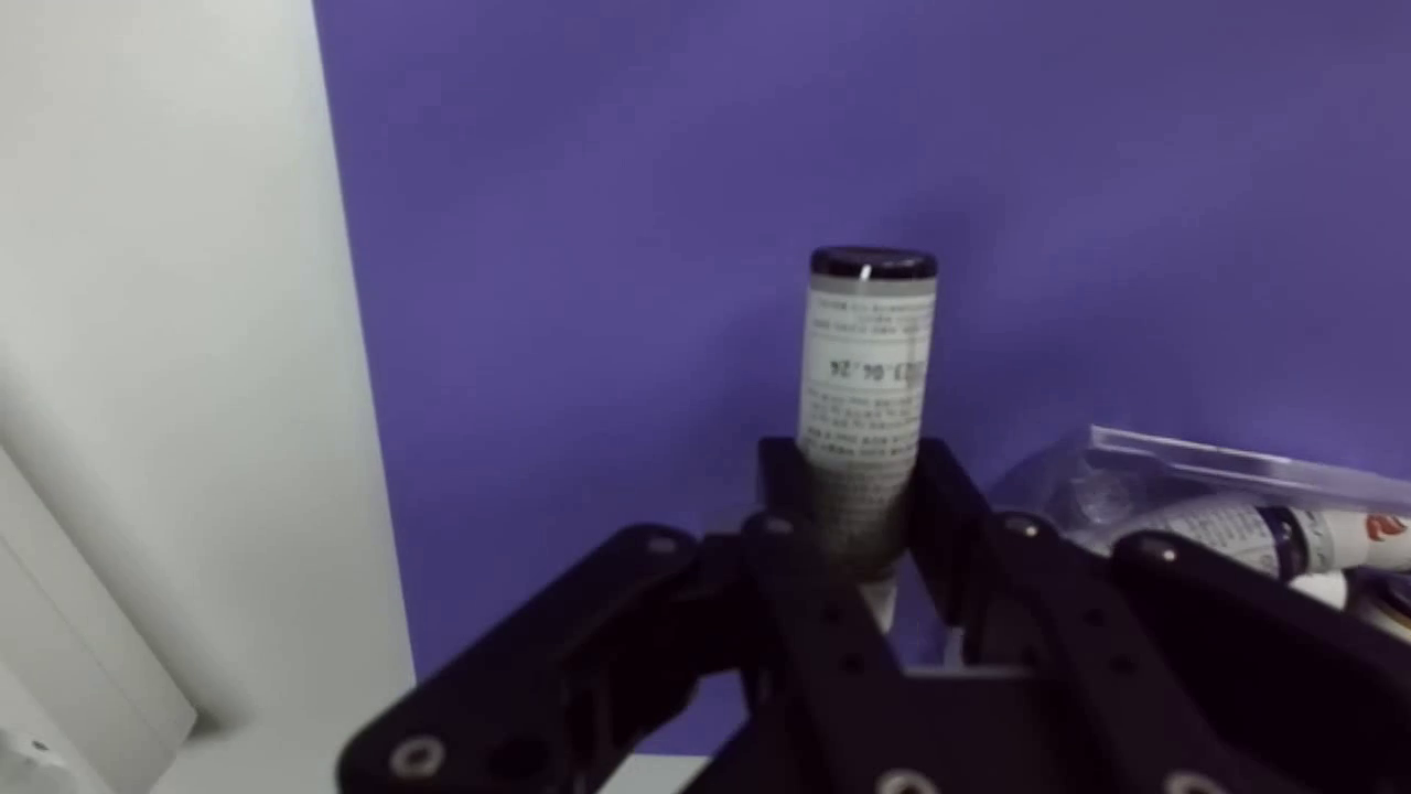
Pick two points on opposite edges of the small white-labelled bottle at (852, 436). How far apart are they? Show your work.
Physical size ≈ 2.3 cm
Endpoints: (796, 431), (918, 443)
Size in the image = sqrt((918 - 796)^2 + (443 - 431)^2) = 123 px
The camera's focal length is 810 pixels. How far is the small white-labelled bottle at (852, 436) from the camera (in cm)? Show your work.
Depth = focal length * physical size / size in the image = 810 * 2.3 / 123 = 15.1 cm
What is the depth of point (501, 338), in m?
0.215
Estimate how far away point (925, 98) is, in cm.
19.1
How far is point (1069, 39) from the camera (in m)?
0.186
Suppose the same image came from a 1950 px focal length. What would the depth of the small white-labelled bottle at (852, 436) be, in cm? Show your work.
Depth = focal length * physical size / size in the image = 1950 * 2.3 / 123 = 36.5 cm
